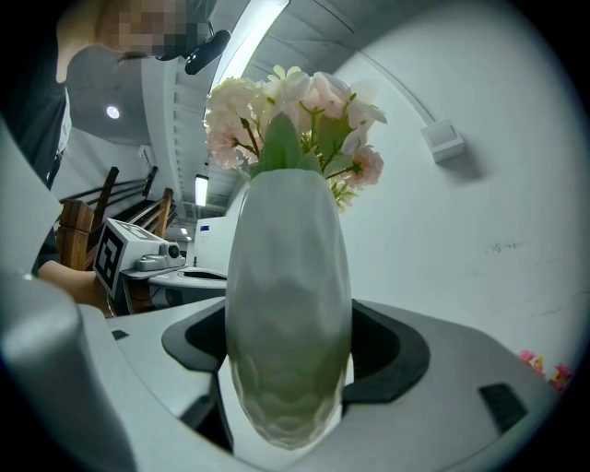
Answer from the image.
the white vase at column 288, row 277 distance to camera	64 millimetres
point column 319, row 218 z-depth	70 millimetres
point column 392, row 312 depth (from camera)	67 millimetres
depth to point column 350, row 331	71 millimetres
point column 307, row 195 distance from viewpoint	71 millimetres
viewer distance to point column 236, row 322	64 millimetres
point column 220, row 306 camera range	78 millimetres
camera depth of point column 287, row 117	70 millimetres
